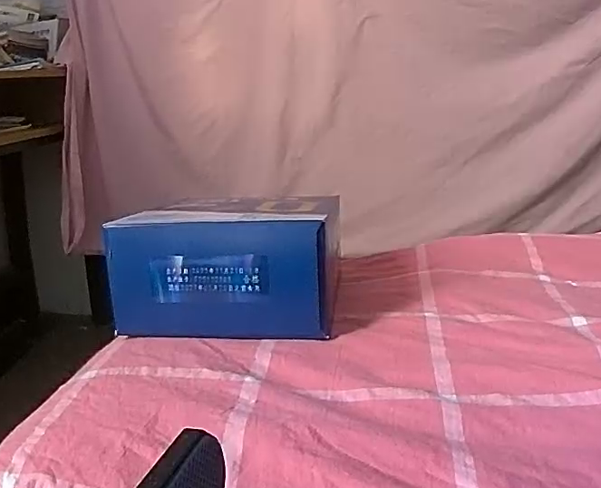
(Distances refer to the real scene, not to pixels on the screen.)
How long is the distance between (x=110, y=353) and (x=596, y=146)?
1277 mm

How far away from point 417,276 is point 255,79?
99.9cm

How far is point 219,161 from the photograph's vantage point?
1.377 m

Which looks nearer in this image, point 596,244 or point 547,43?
point 596,244

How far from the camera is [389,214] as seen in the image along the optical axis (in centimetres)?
136.9

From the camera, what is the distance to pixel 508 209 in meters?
1.308

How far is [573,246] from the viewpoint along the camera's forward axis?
500 millimetres

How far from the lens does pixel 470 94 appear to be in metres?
1.276

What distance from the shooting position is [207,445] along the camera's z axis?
0.345ft

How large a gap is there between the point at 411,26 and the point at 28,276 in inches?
51.51

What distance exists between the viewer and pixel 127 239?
0.344 metres

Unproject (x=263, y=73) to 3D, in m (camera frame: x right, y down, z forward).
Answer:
(-0.105, -0.413, 1.322)

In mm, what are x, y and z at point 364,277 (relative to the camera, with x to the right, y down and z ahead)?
(55, 28, 476)

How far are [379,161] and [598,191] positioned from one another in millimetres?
568

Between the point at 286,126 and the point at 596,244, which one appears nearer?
the point at 596,244

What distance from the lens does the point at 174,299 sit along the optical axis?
34.6 centimetres

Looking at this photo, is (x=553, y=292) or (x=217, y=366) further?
(x=553, y=292)

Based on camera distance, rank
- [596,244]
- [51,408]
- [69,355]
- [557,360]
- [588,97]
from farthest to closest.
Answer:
[69,355] > [588,97] > [596,244] > [557,360] > [51,408]

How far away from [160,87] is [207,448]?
4.458 feet

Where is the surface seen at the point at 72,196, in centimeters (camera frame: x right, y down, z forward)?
(-56.4, -11.8, 127.5)

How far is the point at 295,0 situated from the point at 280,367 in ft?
3.827

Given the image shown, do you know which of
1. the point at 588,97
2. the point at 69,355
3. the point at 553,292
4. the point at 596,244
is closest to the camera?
the point at 553,292

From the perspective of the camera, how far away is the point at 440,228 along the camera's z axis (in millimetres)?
1357
